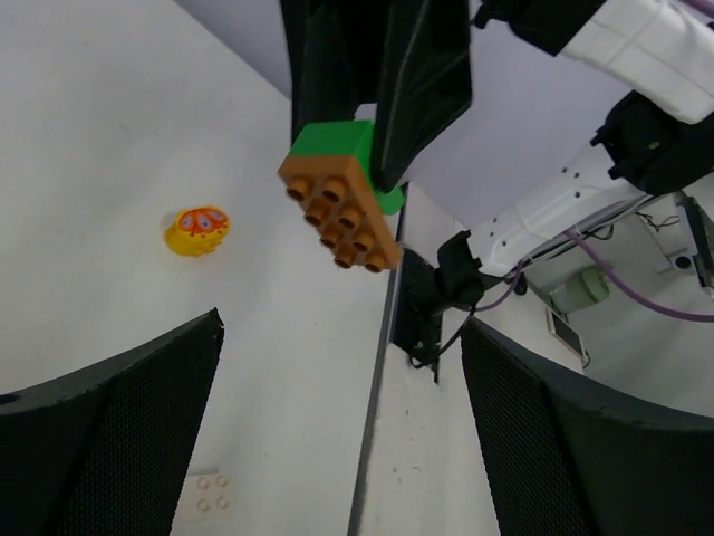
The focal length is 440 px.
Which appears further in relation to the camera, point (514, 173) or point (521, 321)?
point (521, 321)

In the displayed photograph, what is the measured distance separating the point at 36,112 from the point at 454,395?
24.38 inches

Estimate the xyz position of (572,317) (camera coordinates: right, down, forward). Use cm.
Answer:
(57.7, 12.4, 115.2)

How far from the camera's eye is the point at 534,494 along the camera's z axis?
0.087 m

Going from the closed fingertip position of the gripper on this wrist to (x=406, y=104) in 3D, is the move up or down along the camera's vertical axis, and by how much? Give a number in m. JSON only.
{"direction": "up", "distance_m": 0.085}

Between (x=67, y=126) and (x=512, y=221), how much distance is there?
499 millimetres

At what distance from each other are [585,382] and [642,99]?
0.436 m

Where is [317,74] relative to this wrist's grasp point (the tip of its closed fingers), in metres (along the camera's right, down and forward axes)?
(-0.011, -0.104, 0.042)

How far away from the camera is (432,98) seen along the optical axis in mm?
196

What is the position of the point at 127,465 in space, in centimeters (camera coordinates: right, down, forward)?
(-4.8, 4.1, 9.1)

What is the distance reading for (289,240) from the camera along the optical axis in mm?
575

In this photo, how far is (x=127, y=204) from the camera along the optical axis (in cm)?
44.1

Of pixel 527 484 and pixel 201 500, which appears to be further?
pixel 201 500

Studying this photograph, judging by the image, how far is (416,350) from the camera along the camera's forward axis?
621 millimetres

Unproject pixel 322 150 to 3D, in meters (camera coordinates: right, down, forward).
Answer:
(-0.013, -0.047, 0.169)

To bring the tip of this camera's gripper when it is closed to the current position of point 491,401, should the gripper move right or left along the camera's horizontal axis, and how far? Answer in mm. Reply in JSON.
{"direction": "right", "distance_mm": 42}

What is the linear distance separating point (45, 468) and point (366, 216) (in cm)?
13.1

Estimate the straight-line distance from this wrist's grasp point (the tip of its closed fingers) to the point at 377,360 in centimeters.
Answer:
44.4

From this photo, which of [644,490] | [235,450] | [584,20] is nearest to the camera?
[644,490]

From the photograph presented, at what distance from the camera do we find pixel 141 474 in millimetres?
97

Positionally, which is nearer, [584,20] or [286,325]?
[584,20]

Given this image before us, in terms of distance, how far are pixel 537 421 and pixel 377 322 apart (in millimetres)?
531

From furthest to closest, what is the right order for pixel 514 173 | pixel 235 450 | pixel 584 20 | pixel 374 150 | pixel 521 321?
1. pixel 521 321
2. pixel 514 173
3. pixel 235 450
4. pixel 584 20
5. pixel 374 150

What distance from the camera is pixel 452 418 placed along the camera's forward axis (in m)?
0.625

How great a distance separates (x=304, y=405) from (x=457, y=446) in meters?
0.260

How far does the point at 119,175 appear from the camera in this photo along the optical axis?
1.479 feet

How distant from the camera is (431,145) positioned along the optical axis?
31.75 inches
